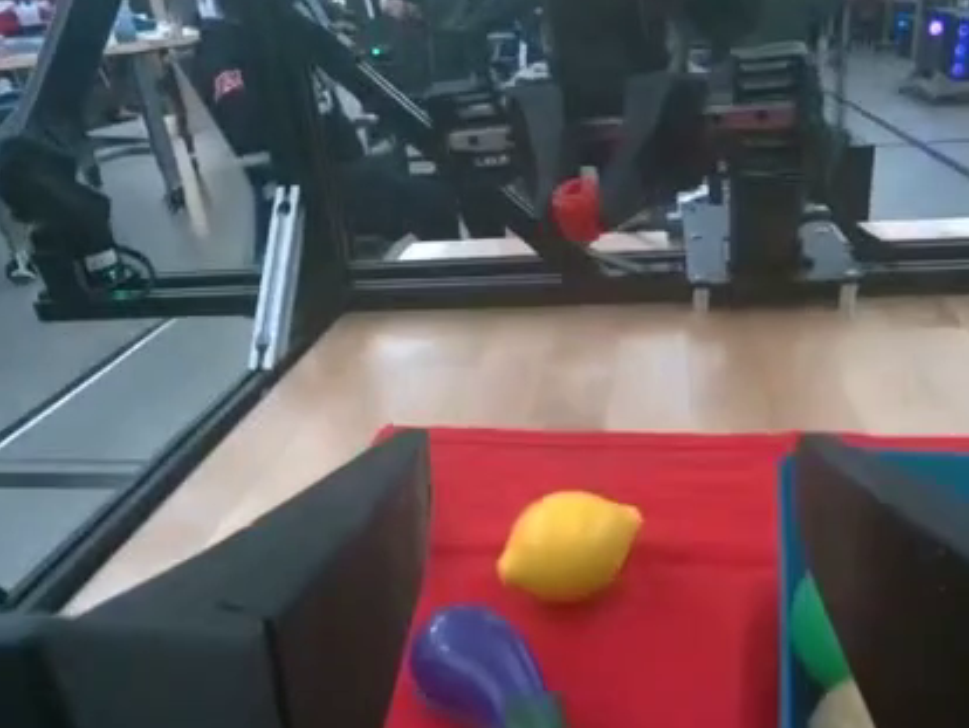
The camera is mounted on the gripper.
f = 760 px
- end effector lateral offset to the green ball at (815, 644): right: 3.0 inches
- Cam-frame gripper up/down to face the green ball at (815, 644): down
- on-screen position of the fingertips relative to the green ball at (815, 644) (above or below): above
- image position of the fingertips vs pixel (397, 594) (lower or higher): higher
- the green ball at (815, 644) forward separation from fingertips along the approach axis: 3.7 inches
